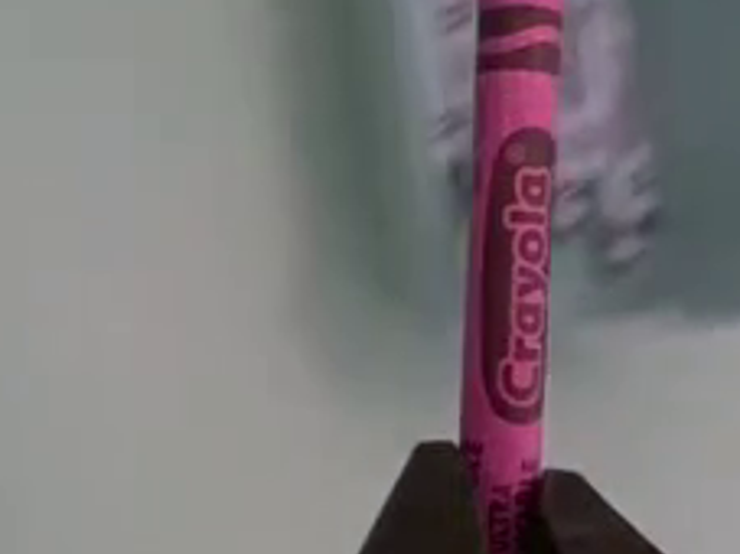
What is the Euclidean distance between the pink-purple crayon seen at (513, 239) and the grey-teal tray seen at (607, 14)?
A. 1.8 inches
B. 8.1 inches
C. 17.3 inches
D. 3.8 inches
B
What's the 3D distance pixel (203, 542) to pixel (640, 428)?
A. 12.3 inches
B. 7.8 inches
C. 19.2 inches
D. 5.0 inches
D
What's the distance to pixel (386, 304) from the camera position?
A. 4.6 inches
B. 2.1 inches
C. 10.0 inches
C
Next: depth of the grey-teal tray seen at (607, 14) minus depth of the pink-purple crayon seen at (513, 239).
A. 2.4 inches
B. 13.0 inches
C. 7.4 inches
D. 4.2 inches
C
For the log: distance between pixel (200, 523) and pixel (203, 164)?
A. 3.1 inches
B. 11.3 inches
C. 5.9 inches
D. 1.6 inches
A
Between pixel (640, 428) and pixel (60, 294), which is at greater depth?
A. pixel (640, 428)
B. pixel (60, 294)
A
